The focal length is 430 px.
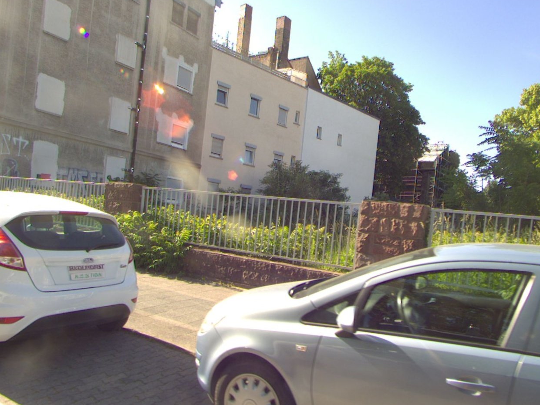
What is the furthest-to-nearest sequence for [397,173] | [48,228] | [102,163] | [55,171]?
[397,173] → [102,163] → [55,171] → [48,228]

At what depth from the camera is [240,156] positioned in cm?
3306

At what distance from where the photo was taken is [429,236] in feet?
21.5

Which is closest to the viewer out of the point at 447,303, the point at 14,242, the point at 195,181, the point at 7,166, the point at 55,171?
the point at 447,303

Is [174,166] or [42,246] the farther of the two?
[174,166]

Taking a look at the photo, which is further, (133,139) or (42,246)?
(133,139)

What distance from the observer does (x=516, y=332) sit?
3.10 meters

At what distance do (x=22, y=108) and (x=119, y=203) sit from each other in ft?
47.6

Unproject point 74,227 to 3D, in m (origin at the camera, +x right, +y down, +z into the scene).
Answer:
(-2.07, 0.26, 4.65)

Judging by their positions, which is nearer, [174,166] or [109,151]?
[109,151]

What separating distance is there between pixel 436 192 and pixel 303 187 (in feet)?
165

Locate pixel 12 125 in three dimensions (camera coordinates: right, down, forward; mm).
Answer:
(-11960, -3398, 20789)

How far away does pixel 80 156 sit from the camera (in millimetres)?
23640

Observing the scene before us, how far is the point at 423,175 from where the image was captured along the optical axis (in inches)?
2162

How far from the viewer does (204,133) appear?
1214 inches

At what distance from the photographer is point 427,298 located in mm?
3482

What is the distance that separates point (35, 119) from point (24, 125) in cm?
64

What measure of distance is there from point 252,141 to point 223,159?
10.2 feet

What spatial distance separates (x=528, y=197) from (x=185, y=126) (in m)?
21.0

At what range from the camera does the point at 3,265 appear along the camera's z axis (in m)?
3.66

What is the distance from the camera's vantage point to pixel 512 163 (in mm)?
16732

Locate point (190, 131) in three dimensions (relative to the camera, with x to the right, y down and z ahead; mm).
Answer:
(-5382, -4594, 29822)

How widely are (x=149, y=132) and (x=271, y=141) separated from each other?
11027 mm
